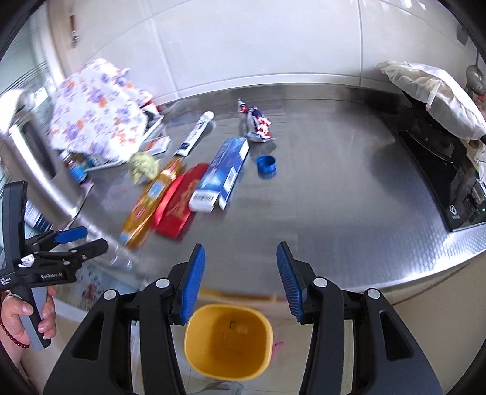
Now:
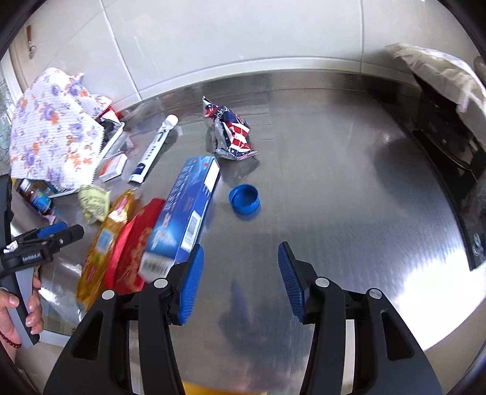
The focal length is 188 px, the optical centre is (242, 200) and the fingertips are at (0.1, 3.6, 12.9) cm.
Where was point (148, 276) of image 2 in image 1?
[197, 204]
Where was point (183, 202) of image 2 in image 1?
[225, 161]
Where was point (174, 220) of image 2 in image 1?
[219, 171]
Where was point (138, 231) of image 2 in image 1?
[186, 182]
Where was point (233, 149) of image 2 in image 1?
[259, 135]
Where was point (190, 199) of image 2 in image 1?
[230, 160]
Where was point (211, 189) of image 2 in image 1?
[243, 158]
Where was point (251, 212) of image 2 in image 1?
[271, 171]
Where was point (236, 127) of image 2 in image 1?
[262, 120]
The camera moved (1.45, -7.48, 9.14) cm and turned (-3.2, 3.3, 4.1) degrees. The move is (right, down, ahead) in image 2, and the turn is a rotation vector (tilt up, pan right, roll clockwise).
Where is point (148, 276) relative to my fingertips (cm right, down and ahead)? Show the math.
In image 1: (197, 204)
Lens distortion: too large to triangulate
Depth ≈ 15.2 cm
Right of the camera ≈ -9.0 cm
Down from the camera ≈ 7.3 cm
From the fingertips = (right, down, depth) - fingertips = (-9.0, 7.3, 15.2) - (0.1, 3.6, 12.9) = (-9.1, 3.7, 2.3) cm
Is that point where the fingertips would close? no
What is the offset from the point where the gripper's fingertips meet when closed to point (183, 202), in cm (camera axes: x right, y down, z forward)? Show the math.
In image 1: (225, 161)
Lens distortion: small
With the camera's turn undone = (225, 161) rotated by (3.2, -3.3, -4.1) degrees = (211, 151)
Shift in y = 151 - 202 = -51 px
Pixels from centre = 151 - 200 = -49 px
Depth = (focal length × move down - pixels from centre × move ahead) / shift = (188 × (-7.48) - (-49) × 9.14) / (-51) = (-1406.24 - (-447.86)) / (-51) = -958.38 / (-51) = 18.8 cm
Right of the camera ≈ -6.2 cm
Down from the camera ≈ 0.2 cm
From the fingertips = (right, down, depth) - fingertips = (-6.2, 0.2, 18.8) - (0.1, 3.6, 12.9) = (-6.3, -3.4, 5.9) cm
Is that point where the fingertips would close? no
